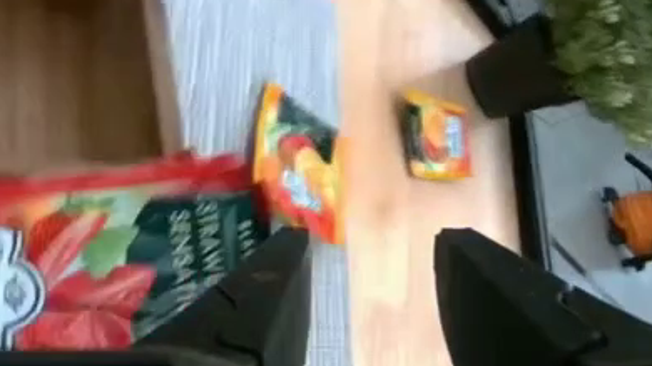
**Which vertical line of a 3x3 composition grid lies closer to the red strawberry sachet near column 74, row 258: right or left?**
left

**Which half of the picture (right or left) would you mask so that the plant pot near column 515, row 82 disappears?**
right

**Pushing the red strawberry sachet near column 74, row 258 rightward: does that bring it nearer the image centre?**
yes

